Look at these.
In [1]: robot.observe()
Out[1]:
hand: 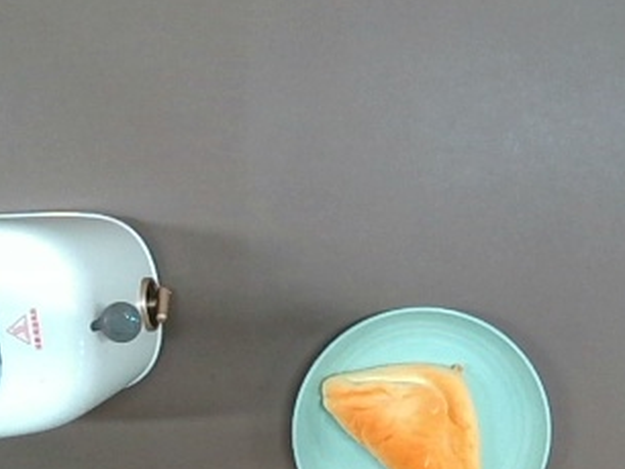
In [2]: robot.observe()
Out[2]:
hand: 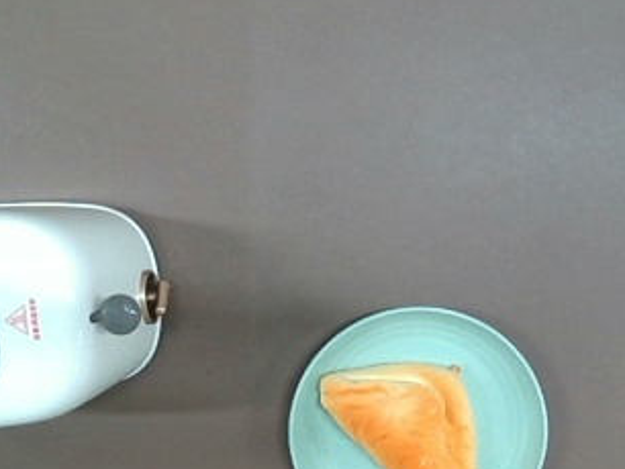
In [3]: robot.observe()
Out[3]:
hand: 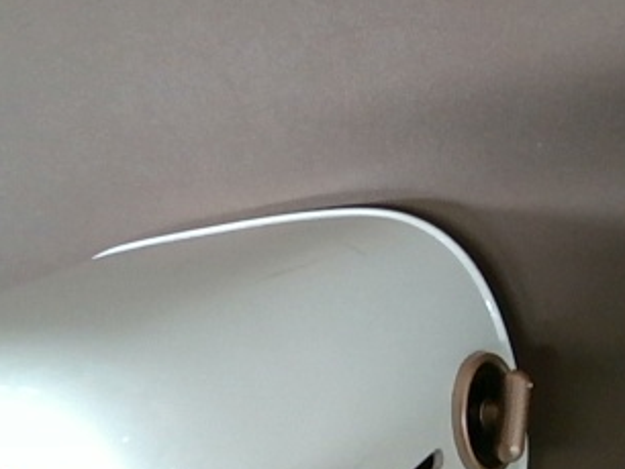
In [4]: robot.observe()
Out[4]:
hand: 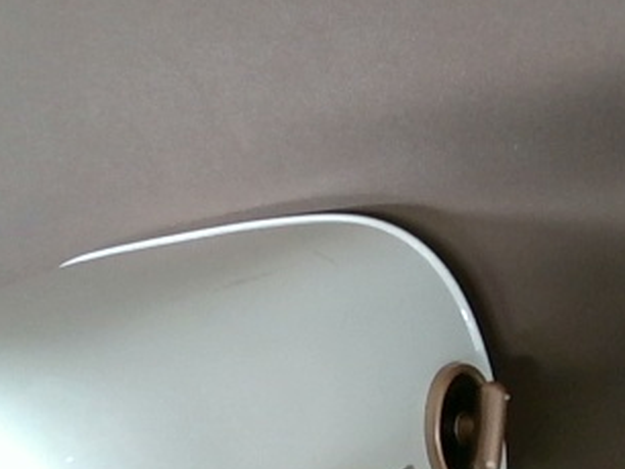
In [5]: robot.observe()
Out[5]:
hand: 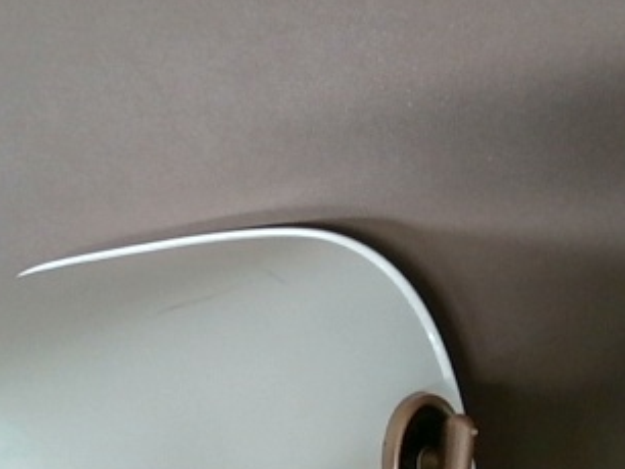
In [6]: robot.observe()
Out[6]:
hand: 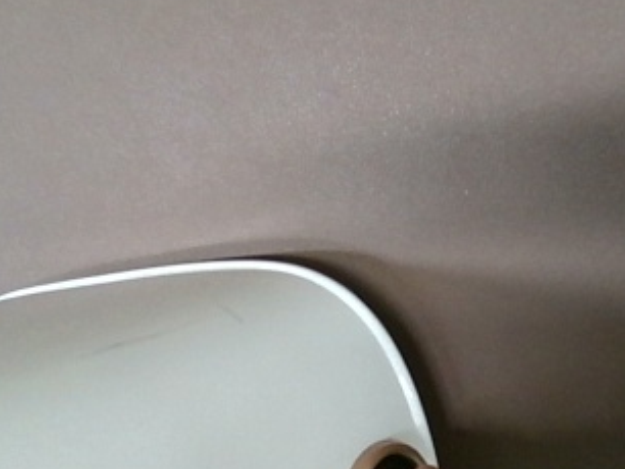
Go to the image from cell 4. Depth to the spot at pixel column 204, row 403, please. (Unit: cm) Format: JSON {"estimate_cm": 17.1}
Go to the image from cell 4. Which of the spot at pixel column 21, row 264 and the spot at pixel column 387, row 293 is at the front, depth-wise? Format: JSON {"estimate": "spot at pixel column 387, row 293"}
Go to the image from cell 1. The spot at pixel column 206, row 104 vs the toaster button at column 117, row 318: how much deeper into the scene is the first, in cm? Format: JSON {"estimate_cm": 14.2}
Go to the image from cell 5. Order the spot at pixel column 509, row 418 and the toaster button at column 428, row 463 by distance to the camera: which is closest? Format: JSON {"estimate": "toaster button at column 428, row 463"}
